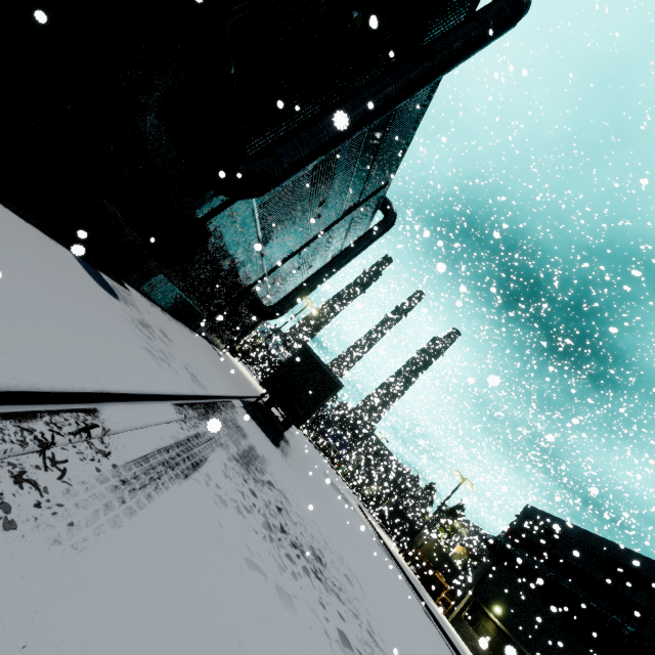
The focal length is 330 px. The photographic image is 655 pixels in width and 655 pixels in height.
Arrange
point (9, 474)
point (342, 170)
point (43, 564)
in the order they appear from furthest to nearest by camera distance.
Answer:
point (342, 170) → point (9, 474) → point (43, 564)

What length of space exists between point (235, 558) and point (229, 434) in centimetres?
480

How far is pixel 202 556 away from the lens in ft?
11.3

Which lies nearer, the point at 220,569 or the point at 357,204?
the point at 220,569

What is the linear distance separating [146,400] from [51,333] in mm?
1818

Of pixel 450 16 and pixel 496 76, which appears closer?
pixel 496 76

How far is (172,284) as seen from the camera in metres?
12.4

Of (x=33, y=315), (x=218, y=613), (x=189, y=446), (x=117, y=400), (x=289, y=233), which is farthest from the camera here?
(x=289, y=233)

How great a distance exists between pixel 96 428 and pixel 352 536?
47.3 ft

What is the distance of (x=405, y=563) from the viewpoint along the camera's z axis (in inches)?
1177

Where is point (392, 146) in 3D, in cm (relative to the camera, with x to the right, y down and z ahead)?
(335, -930, 1686)

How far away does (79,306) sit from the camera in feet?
16.0

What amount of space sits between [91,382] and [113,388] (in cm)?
35

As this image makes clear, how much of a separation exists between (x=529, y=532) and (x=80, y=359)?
32633mm

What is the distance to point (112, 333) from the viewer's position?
5.25 m

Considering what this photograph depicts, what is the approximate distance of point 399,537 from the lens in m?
48.0

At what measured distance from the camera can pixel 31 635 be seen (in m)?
1.64

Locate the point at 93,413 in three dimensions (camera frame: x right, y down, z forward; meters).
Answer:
(-2.48, 0.92, 3.47)

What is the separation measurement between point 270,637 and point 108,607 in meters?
2.09

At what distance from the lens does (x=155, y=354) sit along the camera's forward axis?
6.69 metres

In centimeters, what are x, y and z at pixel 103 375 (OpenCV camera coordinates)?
(-260, 55, 380)

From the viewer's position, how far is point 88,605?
200cm

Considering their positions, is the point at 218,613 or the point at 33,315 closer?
the point at 218,613
